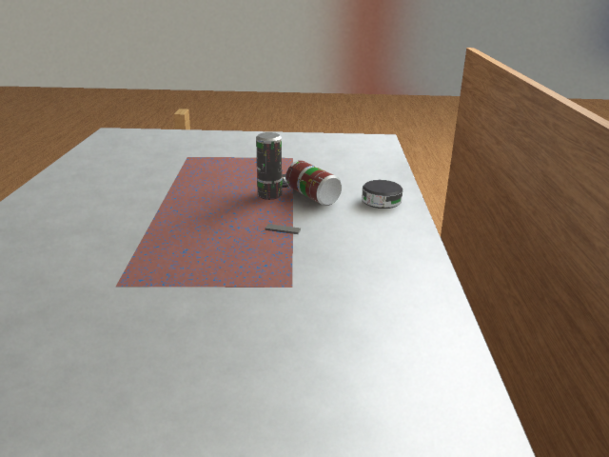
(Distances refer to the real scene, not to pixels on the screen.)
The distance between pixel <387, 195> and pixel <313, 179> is 6.1 inches.
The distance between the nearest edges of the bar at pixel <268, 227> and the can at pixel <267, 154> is 4.9 inches.
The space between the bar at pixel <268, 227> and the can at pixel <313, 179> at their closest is 4.3 inches.
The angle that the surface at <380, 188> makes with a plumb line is 89°.
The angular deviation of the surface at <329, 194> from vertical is 0°.
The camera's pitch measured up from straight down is 64°.
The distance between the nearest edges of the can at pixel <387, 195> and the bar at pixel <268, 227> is 7.2 inches.
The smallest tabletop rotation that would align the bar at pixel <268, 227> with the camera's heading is 76°.
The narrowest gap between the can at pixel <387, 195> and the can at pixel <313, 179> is 1.7 inches.
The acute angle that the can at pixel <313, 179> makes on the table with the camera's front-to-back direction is 36°.
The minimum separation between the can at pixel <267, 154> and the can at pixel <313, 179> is 0.6 inches.
